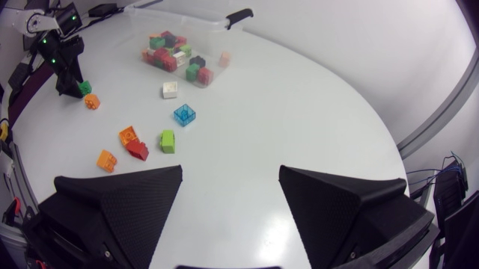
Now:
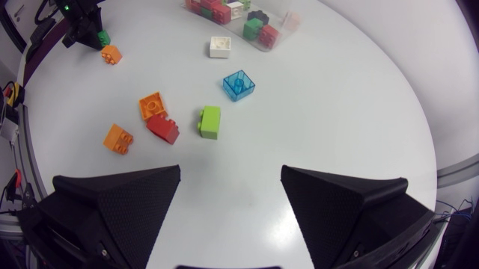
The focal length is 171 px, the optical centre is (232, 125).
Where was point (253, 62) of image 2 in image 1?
[194, 97]
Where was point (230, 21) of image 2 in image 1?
[177, 68]
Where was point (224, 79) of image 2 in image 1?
[174, 112]
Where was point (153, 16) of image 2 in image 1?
[119, 68]
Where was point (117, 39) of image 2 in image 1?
[94, 89]
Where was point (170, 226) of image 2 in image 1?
hidden
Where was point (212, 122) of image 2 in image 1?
[169, 140]
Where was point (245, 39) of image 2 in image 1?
[187, 81]
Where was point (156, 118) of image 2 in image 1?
[132, 142]
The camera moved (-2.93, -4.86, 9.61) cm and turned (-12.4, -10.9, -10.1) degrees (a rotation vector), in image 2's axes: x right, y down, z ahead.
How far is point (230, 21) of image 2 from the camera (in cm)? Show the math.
In image 1: (177, 68)
Lens distortion: too large to triangulate
Estimated depth ≈ 26.3 cm
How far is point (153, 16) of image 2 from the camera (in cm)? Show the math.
In image 1: (119, 68)
Lens distortion: too large to triangulate
Estimated depth ≈ 30.1 cm
